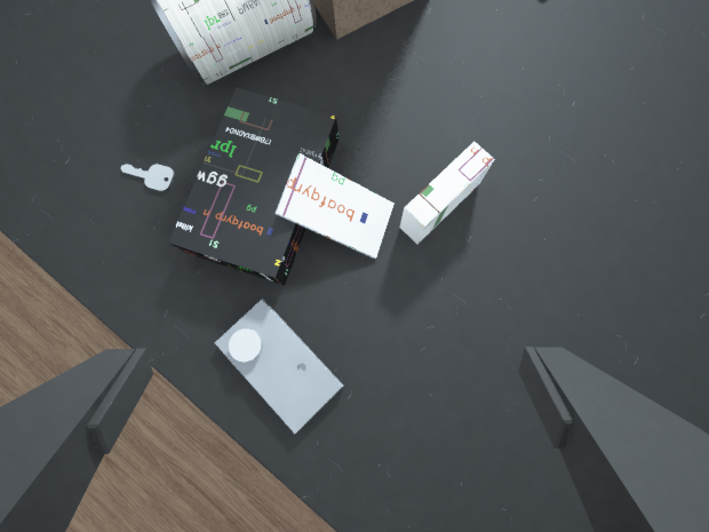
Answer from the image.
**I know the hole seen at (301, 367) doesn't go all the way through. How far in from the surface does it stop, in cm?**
0.3

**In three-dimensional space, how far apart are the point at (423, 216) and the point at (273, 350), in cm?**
14.6

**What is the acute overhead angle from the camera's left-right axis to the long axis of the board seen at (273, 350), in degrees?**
46

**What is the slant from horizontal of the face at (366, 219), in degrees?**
30

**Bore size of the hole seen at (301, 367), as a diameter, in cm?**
0.6

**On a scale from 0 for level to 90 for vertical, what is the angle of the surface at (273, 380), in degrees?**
0

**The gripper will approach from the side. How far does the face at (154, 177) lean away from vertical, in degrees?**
90

